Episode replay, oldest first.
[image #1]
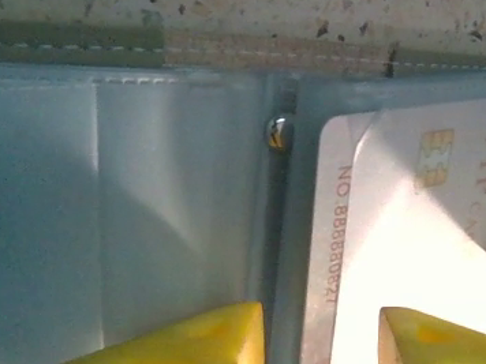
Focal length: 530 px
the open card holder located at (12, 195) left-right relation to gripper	left
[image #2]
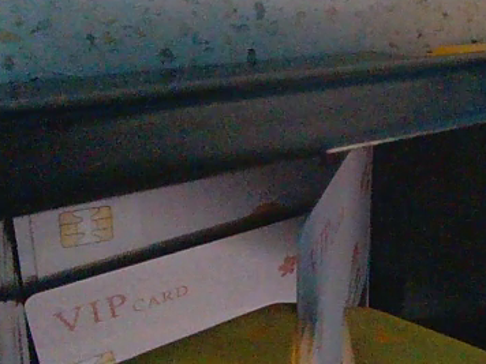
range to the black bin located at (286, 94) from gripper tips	5 centimetres
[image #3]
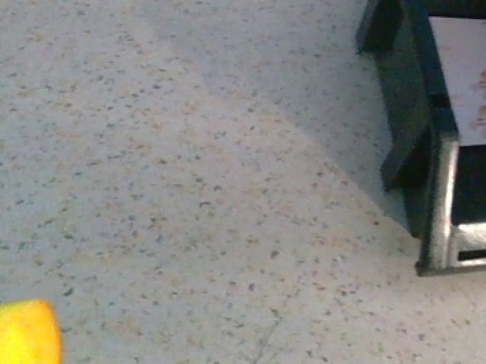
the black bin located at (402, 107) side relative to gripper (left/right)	right
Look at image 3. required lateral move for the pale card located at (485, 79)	right
